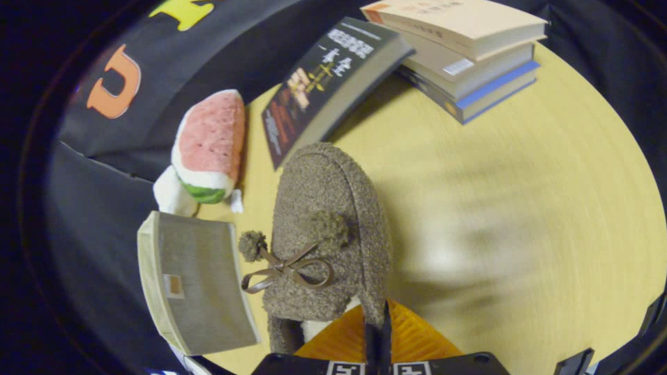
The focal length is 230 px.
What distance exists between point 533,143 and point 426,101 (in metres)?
0.163

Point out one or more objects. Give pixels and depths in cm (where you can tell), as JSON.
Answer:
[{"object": "grey fabric-covered box", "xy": [196, 285]}, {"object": "watermelon-slice plush toy", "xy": [211, 141], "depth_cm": 38.1}, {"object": "dark book", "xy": [325, 85], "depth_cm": 26.7}, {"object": "yellow wooden table", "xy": [532, 214], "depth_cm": 16.6}, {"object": "brown fuzzy shoe", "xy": [328, 229]}]

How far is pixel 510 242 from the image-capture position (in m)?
0.171

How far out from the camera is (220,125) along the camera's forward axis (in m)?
0.410

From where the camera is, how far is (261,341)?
0.945 ft

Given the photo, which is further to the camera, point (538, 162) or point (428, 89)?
point (428, 89)

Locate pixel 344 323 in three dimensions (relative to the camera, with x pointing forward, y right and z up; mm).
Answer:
(101, 1, -84)

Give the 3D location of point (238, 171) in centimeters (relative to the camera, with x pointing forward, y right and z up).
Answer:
(45.9, -20.8, 4.2)

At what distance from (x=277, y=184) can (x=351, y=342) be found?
324 millimetres

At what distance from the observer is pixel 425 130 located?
0.269m

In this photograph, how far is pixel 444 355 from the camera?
5.9cm

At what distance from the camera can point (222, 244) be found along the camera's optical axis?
36.6cm

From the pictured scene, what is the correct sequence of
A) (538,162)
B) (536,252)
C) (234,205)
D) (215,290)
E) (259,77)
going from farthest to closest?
1. (259,77)
2. (234,205)
3. (215,290)
4. (538,162)
5. (536,252)

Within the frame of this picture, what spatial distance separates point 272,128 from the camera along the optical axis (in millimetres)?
362

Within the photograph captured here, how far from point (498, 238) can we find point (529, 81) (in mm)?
261

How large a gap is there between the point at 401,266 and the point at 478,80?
0.256 meters

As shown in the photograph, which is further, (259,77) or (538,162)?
(259,77)

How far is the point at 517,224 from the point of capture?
173mm
